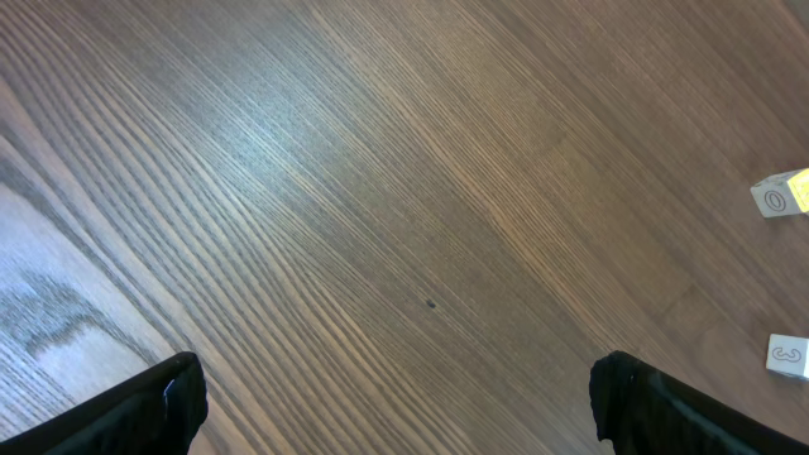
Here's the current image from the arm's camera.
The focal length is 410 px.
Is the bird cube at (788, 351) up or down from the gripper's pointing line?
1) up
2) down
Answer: 2
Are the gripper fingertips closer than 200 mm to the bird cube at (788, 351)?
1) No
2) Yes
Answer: 1
